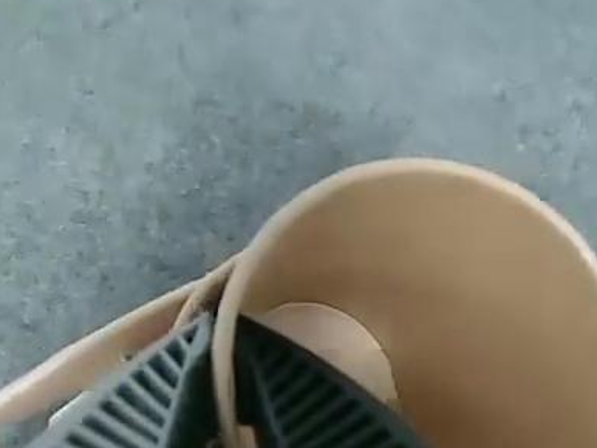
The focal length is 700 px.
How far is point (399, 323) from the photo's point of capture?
20.8cm

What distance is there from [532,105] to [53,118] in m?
0.258

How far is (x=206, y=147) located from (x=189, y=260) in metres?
0.062

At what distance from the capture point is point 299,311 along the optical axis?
21.8 centimetres

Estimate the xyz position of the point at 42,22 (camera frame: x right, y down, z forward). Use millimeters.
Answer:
(-133, -105, 367)

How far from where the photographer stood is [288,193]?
1.140ft

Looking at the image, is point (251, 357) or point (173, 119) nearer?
point (251, 357)

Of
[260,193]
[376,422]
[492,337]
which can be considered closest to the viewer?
[376,422]

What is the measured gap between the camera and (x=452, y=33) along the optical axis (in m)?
0.411

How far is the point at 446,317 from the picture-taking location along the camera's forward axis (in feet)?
0.630

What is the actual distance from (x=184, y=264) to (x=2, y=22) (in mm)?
163

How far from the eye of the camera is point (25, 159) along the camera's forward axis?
332mm

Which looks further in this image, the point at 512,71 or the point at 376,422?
the point at 512,71

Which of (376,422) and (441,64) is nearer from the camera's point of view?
(376,422)

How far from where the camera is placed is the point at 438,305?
0.192 metres

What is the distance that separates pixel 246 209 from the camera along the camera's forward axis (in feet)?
1.114

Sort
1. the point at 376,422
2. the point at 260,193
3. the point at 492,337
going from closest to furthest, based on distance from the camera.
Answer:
the point at 376,422, the point at 492,337, the point at 260,193

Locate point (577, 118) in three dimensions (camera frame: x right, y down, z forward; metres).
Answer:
(0.157, -0.060, 0.400)

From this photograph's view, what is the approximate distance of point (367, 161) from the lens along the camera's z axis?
363 mm

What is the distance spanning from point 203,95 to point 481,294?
225 millimetres

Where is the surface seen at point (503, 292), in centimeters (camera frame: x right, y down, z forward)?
(5.1, 1.7, 17.4)

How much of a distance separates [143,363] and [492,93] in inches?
12.83

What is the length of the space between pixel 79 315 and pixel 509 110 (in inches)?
9.99
